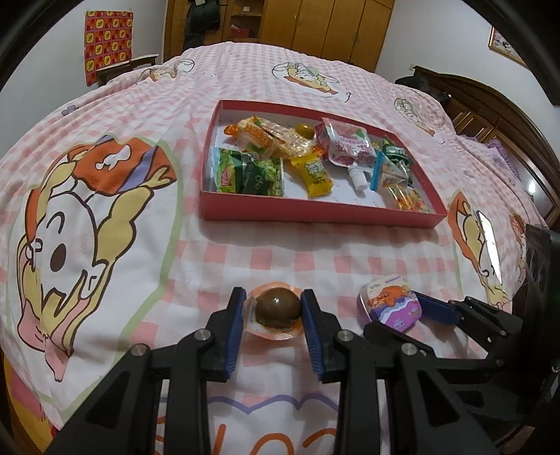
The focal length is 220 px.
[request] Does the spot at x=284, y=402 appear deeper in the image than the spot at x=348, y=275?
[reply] No.
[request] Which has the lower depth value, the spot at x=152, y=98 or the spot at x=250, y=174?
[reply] spot at x=250, y=174
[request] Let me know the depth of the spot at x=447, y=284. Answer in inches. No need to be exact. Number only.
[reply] 7
